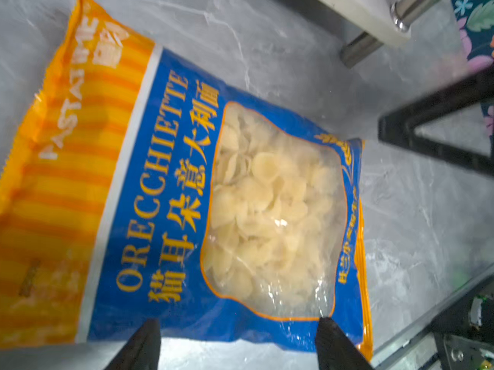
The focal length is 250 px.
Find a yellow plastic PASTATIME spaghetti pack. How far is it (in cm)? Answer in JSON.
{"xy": [173, 206], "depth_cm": 13.1}
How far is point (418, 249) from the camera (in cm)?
31.9
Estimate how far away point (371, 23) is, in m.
0.244
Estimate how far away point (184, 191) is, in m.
0.135
